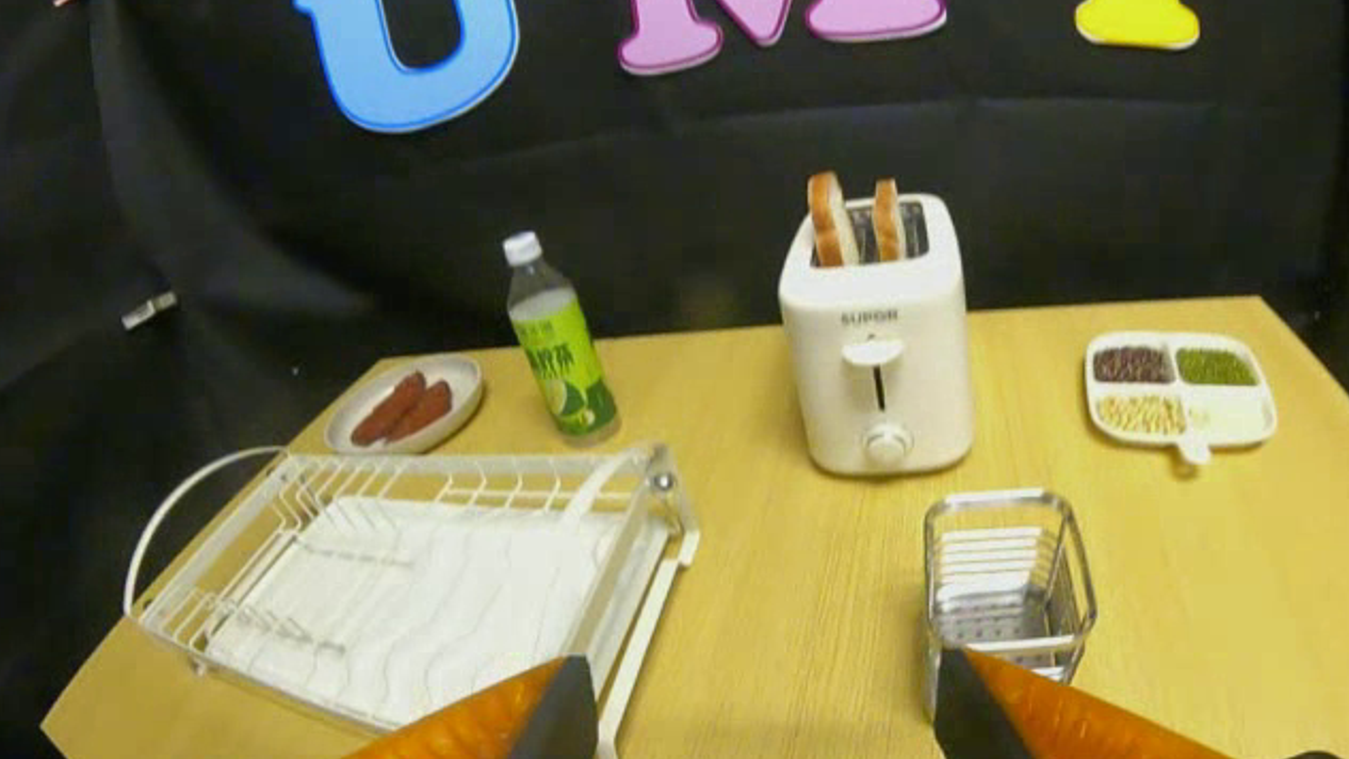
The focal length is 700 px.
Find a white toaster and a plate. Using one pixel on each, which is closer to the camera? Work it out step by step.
White toaster: at (879, 316), depth: about 41.6 cm
Plate: at (452, 365), depth: about 75.0 cm
Comparison: 41.6 < 75.0
Closer: white toaster
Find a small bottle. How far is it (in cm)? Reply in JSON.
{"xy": [546, 301], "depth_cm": 52.8}
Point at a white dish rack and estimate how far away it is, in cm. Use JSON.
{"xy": [395, 578], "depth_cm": 46.1}
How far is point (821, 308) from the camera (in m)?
0.42
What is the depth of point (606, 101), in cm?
66.8
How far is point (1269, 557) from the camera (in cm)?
34.0
